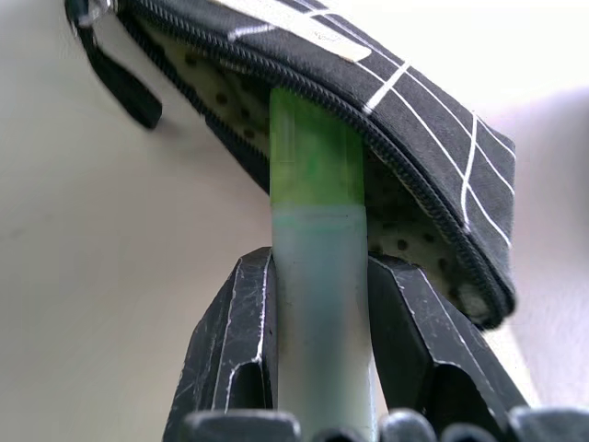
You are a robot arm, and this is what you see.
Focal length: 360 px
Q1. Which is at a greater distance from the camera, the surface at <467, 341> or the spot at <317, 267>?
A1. the spot at <317, 267>

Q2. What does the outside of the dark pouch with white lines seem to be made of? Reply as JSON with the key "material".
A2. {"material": "fabric"}

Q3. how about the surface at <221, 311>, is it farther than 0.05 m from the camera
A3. yes

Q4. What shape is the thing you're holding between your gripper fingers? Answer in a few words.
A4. A long, straight tube

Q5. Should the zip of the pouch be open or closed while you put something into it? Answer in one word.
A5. Open

